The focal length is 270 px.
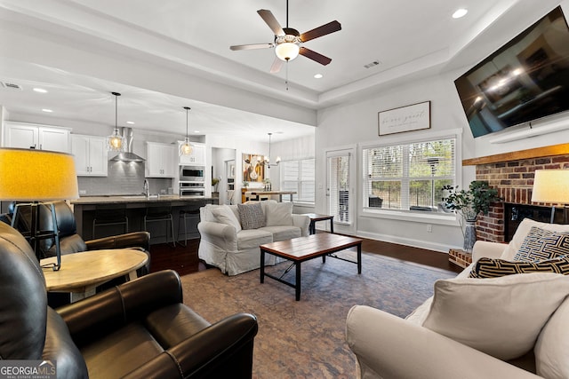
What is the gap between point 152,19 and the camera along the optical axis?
3223mm

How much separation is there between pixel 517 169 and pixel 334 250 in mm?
2443

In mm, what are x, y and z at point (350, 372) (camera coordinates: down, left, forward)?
(1109, -401, 1608)

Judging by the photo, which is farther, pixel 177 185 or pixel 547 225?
pixel 177 185

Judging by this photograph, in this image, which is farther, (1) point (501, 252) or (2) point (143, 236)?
(2) point (143, 236)

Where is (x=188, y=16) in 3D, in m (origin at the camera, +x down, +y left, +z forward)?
(-2.06, 1.13, 3.15)

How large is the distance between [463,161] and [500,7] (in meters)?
1.90

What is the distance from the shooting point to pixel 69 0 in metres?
2.88

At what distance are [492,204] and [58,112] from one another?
7.86m

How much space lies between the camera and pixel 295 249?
2.89 metres

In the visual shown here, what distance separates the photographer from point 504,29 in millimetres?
3172

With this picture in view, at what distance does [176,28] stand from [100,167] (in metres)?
4.34

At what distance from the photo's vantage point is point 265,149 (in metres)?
9.02

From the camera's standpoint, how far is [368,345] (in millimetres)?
995

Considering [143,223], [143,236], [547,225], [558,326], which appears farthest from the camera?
[143,223]

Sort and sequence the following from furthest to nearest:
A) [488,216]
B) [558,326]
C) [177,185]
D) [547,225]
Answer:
[177,185]
[488,216]
[547,225]
[558,326]

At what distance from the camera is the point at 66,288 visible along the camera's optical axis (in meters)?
1.39

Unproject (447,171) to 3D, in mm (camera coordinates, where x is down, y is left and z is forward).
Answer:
(-302, -2773, 4516)

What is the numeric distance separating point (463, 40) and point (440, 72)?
80 cm

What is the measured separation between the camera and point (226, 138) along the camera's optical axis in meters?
7.91

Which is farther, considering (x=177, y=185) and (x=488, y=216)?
(x=177, y=185)

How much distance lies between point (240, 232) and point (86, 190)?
186 inches

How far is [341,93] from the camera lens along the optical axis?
17.9ft
